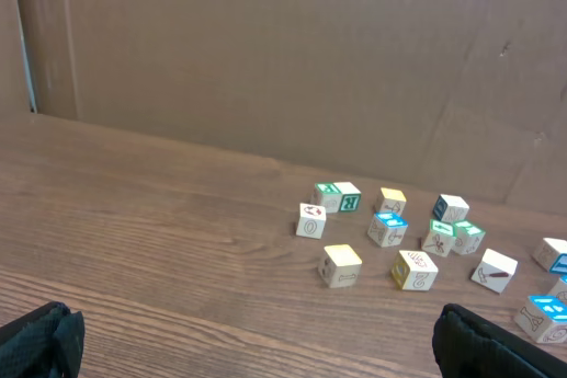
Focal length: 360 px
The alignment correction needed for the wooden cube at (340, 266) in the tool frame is 3.6 inches right and 5.5 inches down.
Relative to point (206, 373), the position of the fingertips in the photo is higher.
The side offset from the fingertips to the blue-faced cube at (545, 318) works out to 10.8 inches right.
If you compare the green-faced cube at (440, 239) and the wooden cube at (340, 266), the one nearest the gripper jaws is the wooden cube.
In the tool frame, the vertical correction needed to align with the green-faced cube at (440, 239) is 6.2 inches down.
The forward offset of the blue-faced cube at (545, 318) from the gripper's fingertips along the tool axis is 6.7 inches.
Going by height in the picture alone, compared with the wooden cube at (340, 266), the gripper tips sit lower.
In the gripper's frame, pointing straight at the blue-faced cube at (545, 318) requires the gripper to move down.
